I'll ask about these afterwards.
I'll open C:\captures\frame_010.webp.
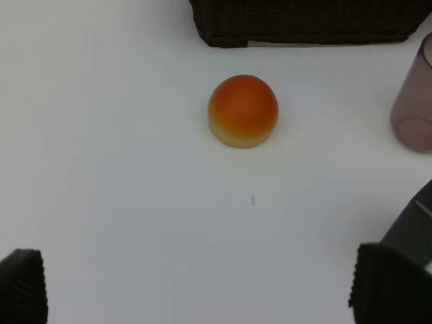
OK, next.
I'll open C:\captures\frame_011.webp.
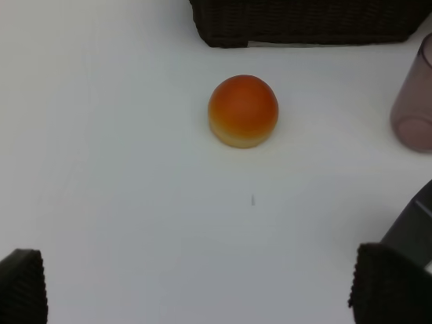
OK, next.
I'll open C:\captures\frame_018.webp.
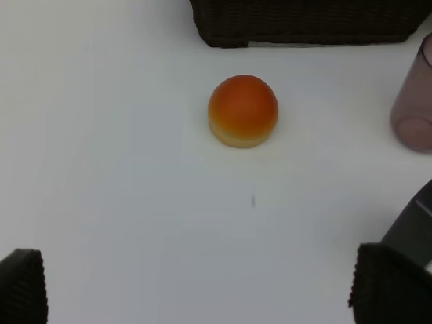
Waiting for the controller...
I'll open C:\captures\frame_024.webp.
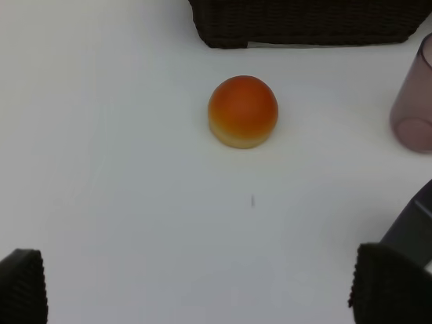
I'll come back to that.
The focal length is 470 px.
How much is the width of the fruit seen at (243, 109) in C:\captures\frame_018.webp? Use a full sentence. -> Width-wise, the fruit seen at (243, 109) in C:\captures\frame_018.webp comes in at 6.4 centimeters.
